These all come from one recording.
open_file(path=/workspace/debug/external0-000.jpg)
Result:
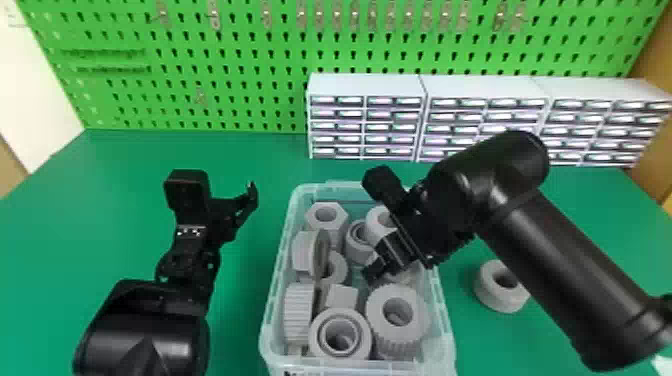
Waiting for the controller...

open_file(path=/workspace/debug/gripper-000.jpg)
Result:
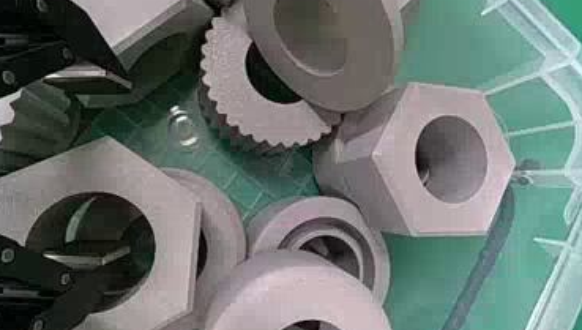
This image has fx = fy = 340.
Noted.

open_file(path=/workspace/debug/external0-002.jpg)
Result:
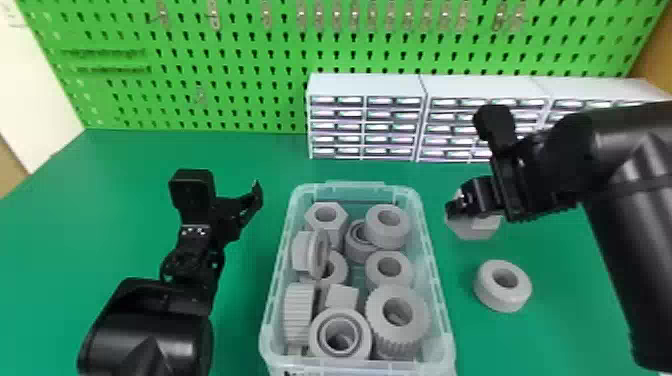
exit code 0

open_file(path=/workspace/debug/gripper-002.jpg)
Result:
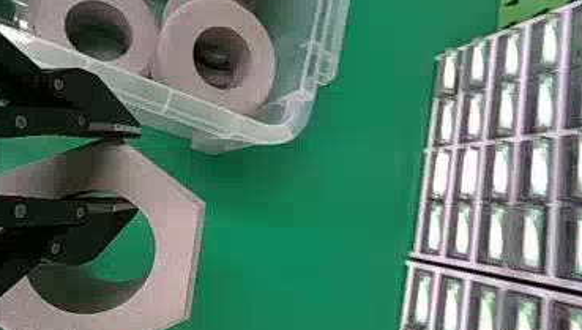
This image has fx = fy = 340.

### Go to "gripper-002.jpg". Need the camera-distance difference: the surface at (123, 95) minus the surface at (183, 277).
Roughly 2.2 inches.

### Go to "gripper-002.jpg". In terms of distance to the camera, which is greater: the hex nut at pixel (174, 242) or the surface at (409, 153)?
The surface at (409, 153).

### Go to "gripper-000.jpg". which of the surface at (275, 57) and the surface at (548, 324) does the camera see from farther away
The surface at (275, 57).

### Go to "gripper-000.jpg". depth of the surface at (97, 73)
Roughly 5.1 inches.

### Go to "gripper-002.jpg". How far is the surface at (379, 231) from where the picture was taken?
Roughly 19.1 inches.

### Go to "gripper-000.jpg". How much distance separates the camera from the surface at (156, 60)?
Roughly 8.8 inches.

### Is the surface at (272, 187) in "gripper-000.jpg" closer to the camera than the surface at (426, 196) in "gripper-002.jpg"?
Yes.

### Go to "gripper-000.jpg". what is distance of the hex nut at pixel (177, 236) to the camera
Roughly 5.8 inches.

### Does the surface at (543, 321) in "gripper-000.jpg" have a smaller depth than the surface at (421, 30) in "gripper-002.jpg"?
Yes.

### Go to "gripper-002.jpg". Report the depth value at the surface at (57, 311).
Roughly 5.4 inches.

